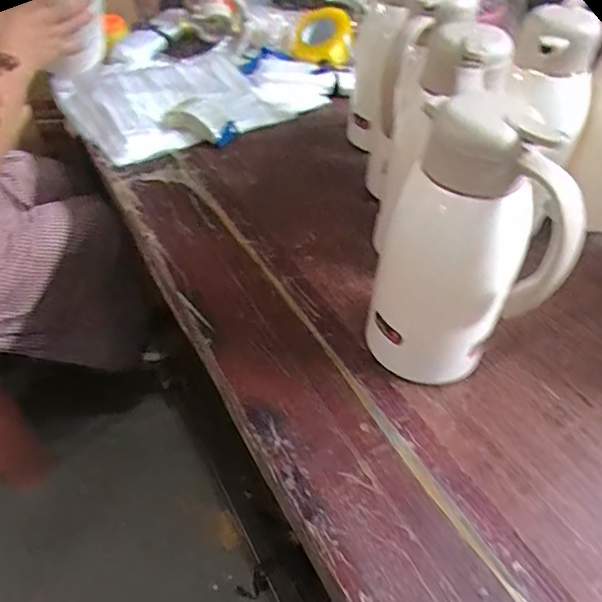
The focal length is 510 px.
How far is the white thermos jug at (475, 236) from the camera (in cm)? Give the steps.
Opposite edges: (490, 94), (400, 377)
Real span ≈ 29.2 cm
Span in pixels = √((490 − 400)² + (377 − 94)²) = 297 px
Depth = focal length × real span ÷ span in pixels = 510 × 29.2 ÷ 297 = 50.1 cm
